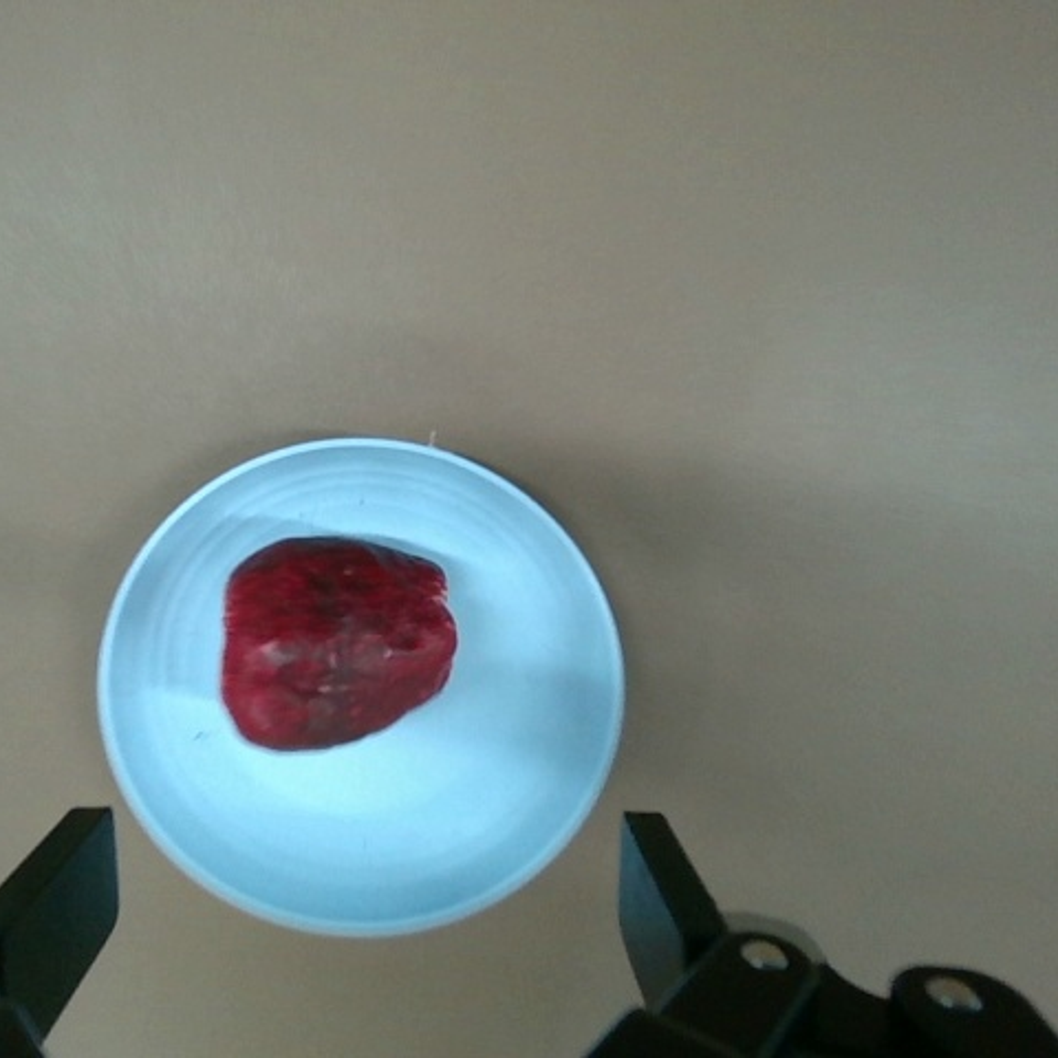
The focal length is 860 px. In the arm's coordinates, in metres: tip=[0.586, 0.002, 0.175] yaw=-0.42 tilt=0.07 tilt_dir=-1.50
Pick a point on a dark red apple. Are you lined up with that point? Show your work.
Dark red apple: at (338, 627)
Spot straight below the gripper: (378, 678)
Gap right in the image ~ -0.012 m
Gap up in the image ~ 0.019 m
Image right, in the arm's axes = (cos(yaw), sin(yaw)) = (cos(-0.42), sin(-0.42)) = (0.913, -0.408)
Image up, in the arm's axes = (-sin(yaw), cos(yaw)) = (0.408, 0.913)
Move = gap right * image right + gap up * image up = -0.012 * (0.913, -0.408) + 0.019 * (0.408, 0.913) = (-0.003, 0.022) m
New position = tip + move = (0.586, 0.002) + (-0.003, 0.022) = (0.583, 0.024) m
Distance to move = sqrt((-0.003)**2 + 0.022**2) = 0.022 m
Lined up (within 0.02 m)? 0.022 >= 0.02, so no
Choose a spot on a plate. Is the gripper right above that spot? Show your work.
Plate: at (406, 827)
Spot straight below the gripper: (378, 678)
Gap right in the image ~ 0.008 m
Gap up in the image ~ -0.086 m
Image right, in the arm's axes = (cos(yaw), sin(yaw)) = (cos(-0.42), sin(-0.42)) = (0.913, -0.408)
Image up, in the arm's axes = (-sin(yaw), cos(yaw)) = (0.408, 0.913)
Move = gap right * image right + gap up * image up = 0.008 * (0.913, -0.408) + (-0.086) * (0.408, 0.913) = (-0.028, -0.082) m
New position = tip + move = (0.586, 0.002) + (-0.028, -0.082) = (0.558, -0.080) m
Distance to move = sqrt((-0.028)**2 + (-0.082)**2) = 0.087 m
Lined up (within 0.02 m)? 0.087 >= 0.02, so no
